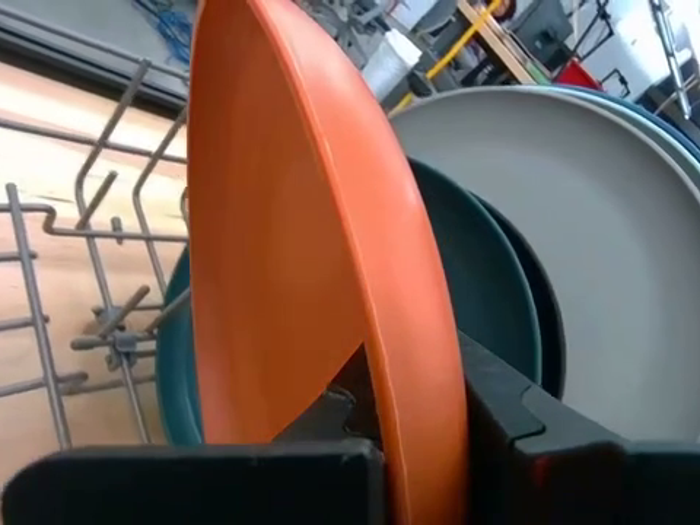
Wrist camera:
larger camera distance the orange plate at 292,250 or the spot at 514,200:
The spot at 514,200.
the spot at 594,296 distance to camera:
248 mm.
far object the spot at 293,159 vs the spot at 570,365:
The spot at 570,365.
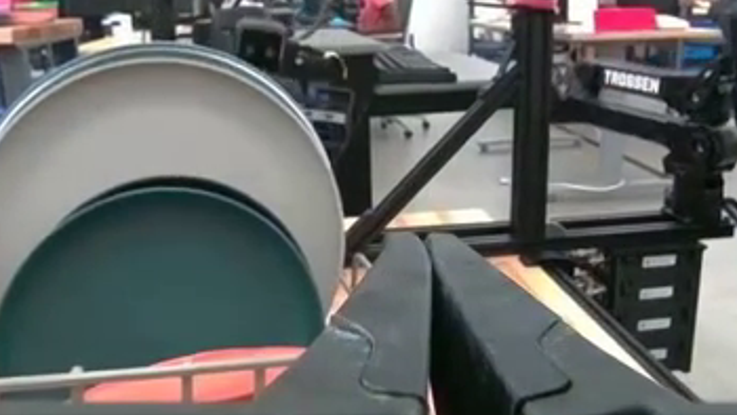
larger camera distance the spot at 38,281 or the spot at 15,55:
The spot at 15,55.
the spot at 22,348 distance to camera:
394 mm.
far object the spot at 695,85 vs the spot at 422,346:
The spot at 695,85.
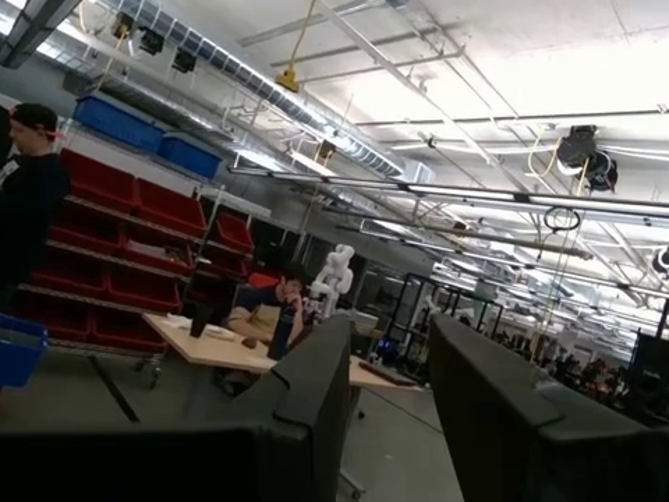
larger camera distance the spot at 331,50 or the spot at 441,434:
The spot at 441,434.
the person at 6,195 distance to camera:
2137 mm.
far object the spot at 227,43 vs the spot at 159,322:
The spot at 227,43.
